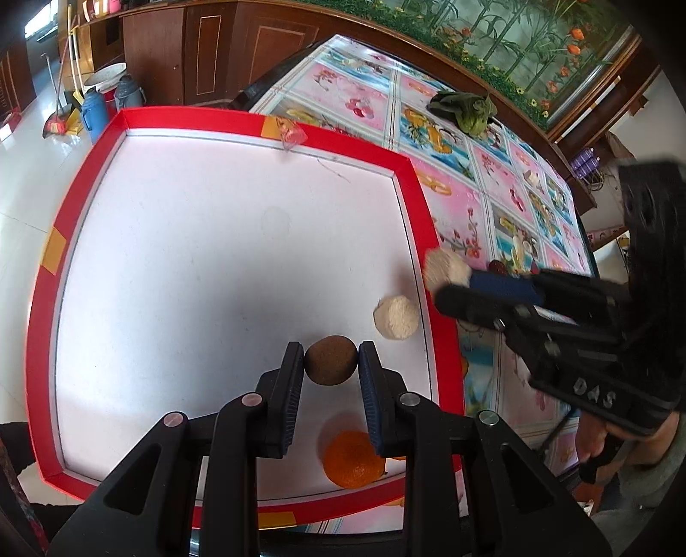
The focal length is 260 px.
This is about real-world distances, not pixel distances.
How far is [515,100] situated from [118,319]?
5.483 feet

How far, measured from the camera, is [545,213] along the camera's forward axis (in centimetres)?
38.5

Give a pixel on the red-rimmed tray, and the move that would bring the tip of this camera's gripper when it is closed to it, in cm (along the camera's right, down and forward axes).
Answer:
[275,121], offset (-4.3, -15.9, 4.5)

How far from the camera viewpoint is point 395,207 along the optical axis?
0.22m

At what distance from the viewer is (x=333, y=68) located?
0.31 metres

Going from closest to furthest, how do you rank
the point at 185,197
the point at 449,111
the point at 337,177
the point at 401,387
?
1. the point at 401,387
2. the point at 185,197
3. the point at 337,177
4. the point at 449,111

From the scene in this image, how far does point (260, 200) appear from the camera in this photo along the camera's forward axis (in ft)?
0.57

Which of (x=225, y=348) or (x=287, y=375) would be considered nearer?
(x=287, y=375)

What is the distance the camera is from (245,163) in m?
0.18

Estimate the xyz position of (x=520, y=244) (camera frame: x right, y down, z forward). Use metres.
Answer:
(0.263, -0.051, 0.293)

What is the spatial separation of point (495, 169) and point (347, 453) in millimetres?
463

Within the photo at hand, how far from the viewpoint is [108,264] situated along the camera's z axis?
0.12m

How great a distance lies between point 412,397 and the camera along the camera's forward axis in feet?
0.25

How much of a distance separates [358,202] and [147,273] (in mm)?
165

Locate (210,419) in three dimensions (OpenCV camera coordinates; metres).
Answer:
(-0.038, 0.044, 0.070)

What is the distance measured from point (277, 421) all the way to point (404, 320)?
11.5 centimetres

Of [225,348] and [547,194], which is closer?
[225,348]

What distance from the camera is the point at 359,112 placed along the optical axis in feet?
0.92

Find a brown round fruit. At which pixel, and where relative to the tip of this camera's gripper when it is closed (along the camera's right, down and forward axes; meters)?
[331, 361], offset (0.001, 0.001, -0.018)
